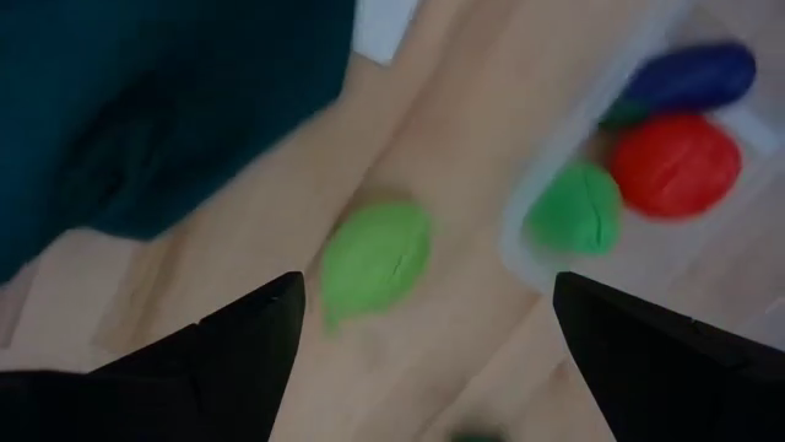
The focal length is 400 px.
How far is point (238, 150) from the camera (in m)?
0.210
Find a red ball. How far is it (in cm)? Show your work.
Location: (677, 157)
Endpoints: (654, 119), (700, 212)
Apparent span = √((700 − 654)² + (212 − 119)²) = 104 px
True span ≈ 5.1 cm
Distance from the camera = focal length × true span ÷ apparent span = 400 × 5.1 ÷ 104 = 19.6 cm
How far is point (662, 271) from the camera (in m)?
0.254
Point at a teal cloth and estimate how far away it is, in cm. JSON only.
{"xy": [156, 87], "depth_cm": 17.5}
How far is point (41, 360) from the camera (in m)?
0.254
